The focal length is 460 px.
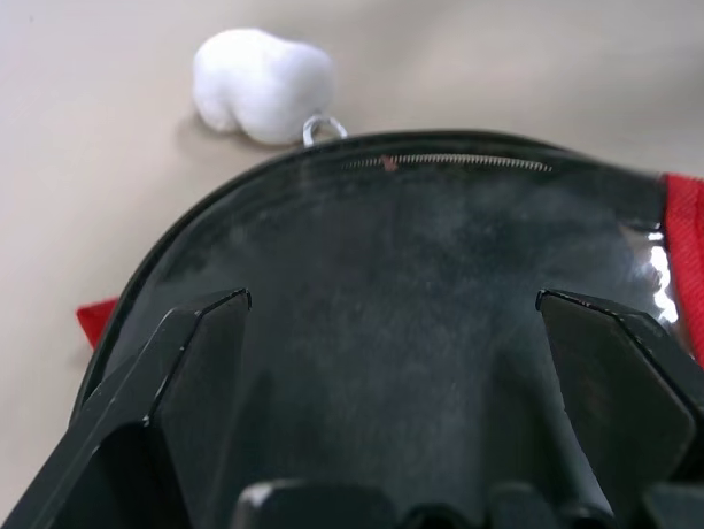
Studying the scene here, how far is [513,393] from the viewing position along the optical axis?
0.358ft

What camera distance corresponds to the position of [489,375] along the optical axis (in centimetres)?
11.3

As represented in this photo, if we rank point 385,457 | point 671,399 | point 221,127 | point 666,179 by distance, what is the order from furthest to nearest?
point 221,127
point 666,179
point 385,457
point 671,399

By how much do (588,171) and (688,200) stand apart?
0.029m

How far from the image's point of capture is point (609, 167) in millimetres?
138

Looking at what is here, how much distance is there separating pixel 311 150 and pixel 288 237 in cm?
3.4

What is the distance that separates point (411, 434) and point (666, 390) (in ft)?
0.186

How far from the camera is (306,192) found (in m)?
0.153

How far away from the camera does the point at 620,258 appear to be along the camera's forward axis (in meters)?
0.128

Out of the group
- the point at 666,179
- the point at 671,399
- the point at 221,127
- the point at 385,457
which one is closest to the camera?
the point at 671,399

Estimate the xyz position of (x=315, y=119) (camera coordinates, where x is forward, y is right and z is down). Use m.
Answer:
(0.194, -0.016, -0.062)

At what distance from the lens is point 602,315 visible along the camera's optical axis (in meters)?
0.080

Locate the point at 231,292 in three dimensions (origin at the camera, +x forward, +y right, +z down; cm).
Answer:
(10.0, -2.6, 0.6)

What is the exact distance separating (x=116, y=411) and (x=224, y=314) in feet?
0.111

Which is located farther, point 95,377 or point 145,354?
point 95,377

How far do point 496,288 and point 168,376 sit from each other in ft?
0.302

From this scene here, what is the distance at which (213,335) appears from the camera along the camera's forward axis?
8.0cm

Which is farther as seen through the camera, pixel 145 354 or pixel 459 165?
pixel 459 165

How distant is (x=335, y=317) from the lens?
0.126 meters

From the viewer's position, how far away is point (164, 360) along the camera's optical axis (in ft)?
0.219

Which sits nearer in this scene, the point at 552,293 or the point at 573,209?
the point at 552,293

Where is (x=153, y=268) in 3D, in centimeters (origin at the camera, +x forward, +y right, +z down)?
(13.9, -6.1, 0.1)

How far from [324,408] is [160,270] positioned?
0.068 m
